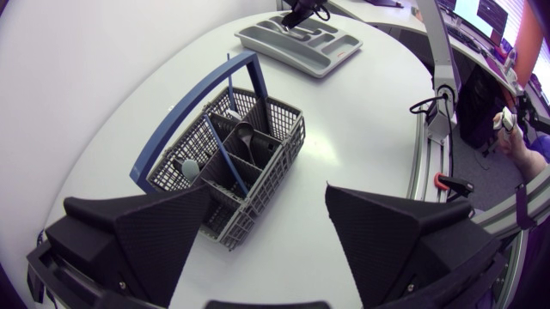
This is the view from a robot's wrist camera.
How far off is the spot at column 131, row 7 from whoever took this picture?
43.8 centimeters.

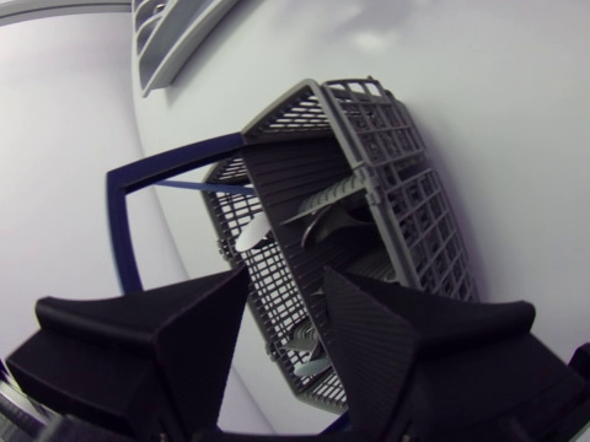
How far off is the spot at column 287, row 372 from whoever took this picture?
22.4 centimeters.

